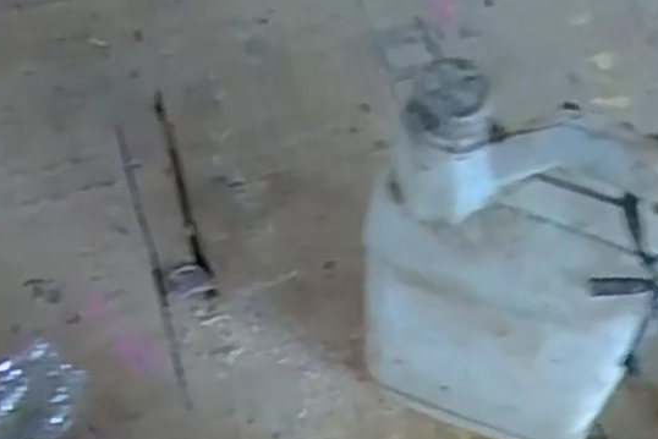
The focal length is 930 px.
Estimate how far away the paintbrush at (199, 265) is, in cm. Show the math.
Opposite edges: (156, 92), (193, 296)
Actual size across the line of sight: about 18.1 cm
Size in the image = sqrt((193 - 156)^2 + (296 - 92)^2) = 207 px
Distance from the camera = focal length * actual size / size in the image = 930 * 18.1 / 207 = 81.3 cm
